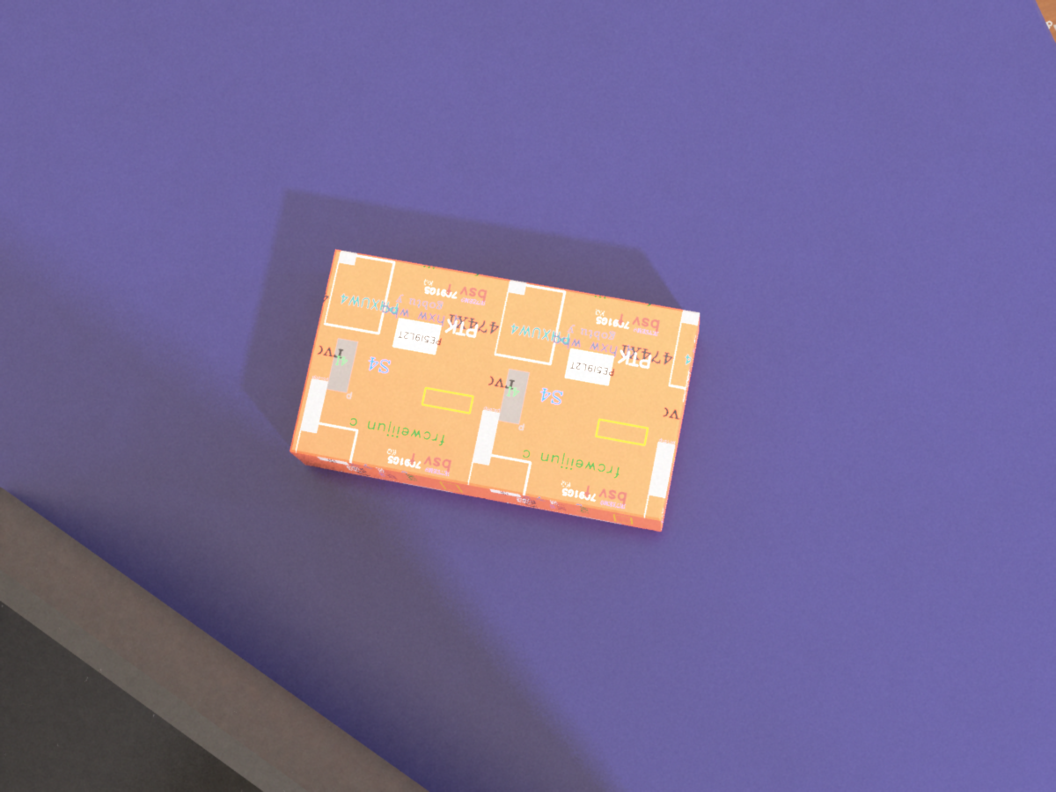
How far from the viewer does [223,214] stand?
739mm

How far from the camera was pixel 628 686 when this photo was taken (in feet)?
2.258

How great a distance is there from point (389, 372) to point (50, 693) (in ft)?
0.589

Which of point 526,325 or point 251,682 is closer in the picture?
point 251,682

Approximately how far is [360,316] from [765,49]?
0.198 m

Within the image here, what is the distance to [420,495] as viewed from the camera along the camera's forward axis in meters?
0.709

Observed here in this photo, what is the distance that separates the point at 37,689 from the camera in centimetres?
70.1

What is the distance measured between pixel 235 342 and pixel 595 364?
0.149m

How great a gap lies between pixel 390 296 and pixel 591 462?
0.100m

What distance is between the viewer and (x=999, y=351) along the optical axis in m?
0.703

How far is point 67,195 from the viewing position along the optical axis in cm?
74.6

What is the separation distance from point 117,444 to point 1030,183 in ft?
1.225

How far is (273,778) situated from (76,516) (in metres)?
0.275

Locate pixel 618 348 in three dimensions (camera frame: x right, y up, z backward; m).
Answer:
(0.034, 0.018, -0.682)

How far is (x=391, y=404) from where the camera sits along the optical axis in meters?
0.685

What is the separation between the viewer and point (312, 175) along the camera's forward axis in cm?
73.9

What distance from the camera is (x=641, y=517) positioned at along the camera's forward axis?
0.670 meters

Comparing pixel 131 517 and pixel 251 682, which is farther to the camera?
pixel 131 517

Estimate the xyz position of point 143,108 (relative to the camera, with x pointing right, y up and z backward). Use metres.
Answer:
(-0.158, 0.118, -0.751)

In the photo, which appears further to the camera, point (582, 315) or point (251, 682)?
point (582, 315)

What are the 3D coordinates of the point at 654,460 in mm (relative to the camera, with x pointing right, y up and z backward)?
(46, -24, -673)
